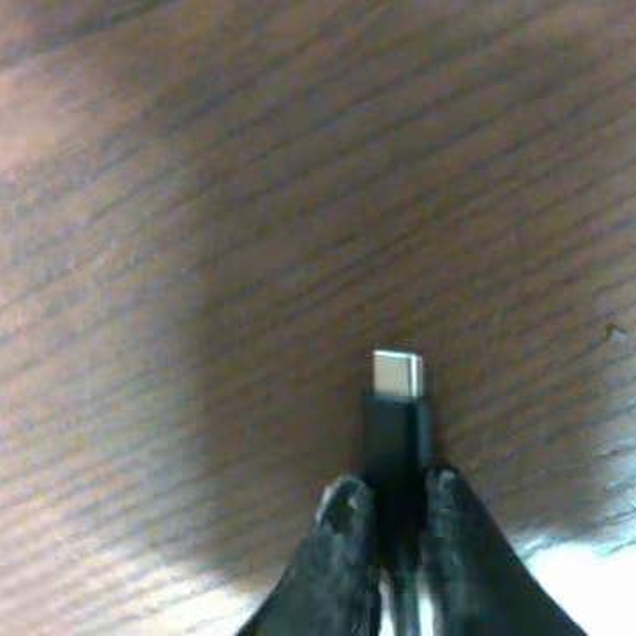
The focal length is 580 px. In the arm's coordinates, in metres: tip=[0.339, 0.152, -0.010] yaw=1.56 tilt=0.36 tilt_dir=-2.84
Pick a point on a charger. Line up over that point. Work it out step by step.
Charger: pixel (398, 405)
Spot straight below the gripper: (386, 525)
Gap right in the image: about 0.002 m
Gap up in the image: about 0.020 m
Image right, in the arm's axes = (cos(yaw), sin(yaw)) = (cos(1.56), sin(1.56)) = (0.011, 1.000)
Image up, in the arm's axes = (-sin(yaw), cos(yaw)) = (-1.000, 0.011)
Move = gap right * image right + gap up * image up = 0.002 * (0.011, 1.000) + 0.020 * (-1.000, 0.011) = (-0.020, 0.002) m
Target = tip + move = (0.339, 0.152) + (-0.020, 0.002) = (0.319, 0.154) m
Distance to move = sqrt((-0.020)^2 + 0.002^2) = 0.02010 m
Lined up to begin with (within 0.02 m)? 0.02010 >= 0.02, so no
